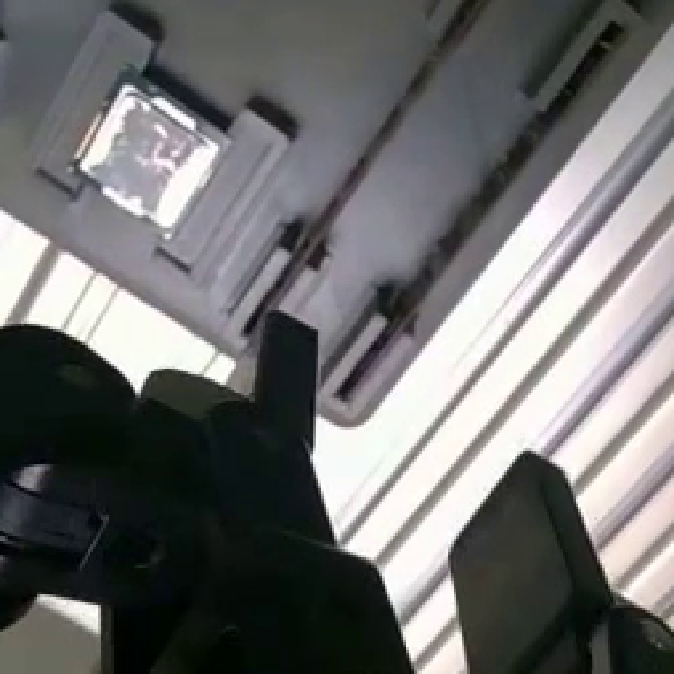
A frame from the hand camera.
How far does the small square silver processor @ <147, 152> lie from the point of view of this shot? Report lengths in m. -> Approximately 0.311 metres
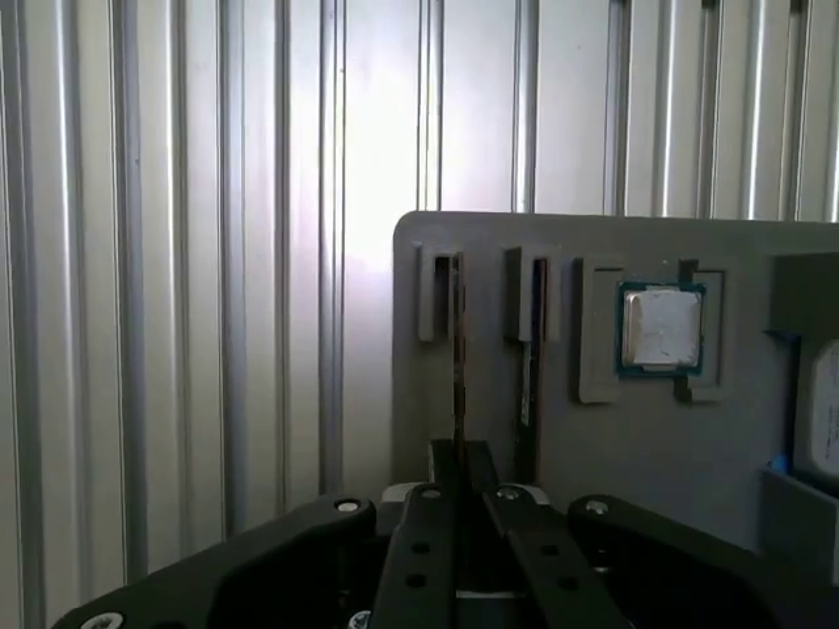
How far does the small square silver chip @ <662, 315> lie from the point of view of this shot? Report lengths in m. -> Approximately 0.201 metres
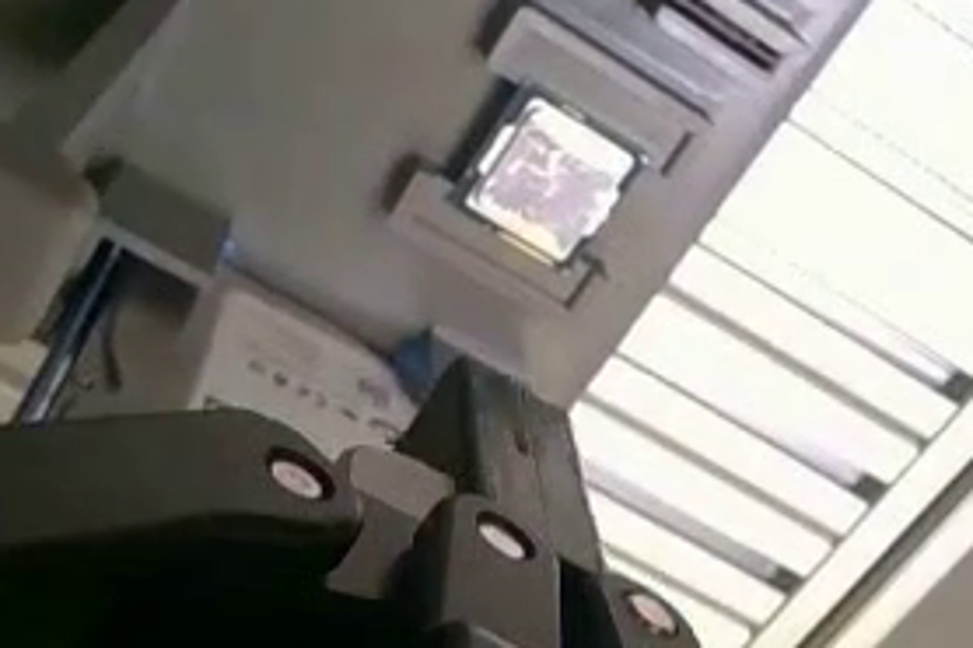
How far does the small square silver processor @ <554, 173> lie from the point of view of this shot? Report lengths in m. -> Approximately 0.340 metres
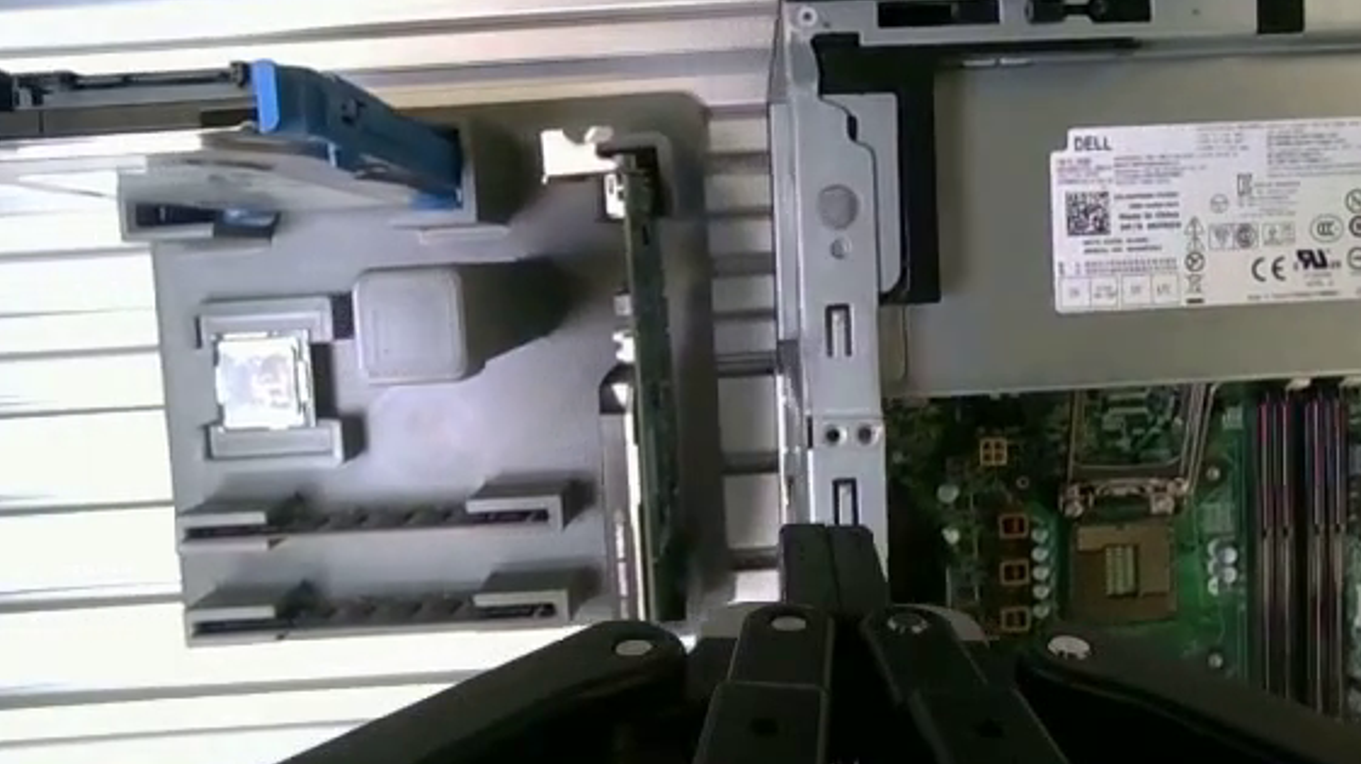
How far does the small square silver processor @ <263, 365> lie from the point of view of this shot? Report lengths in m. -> Approximately 0.358 metres
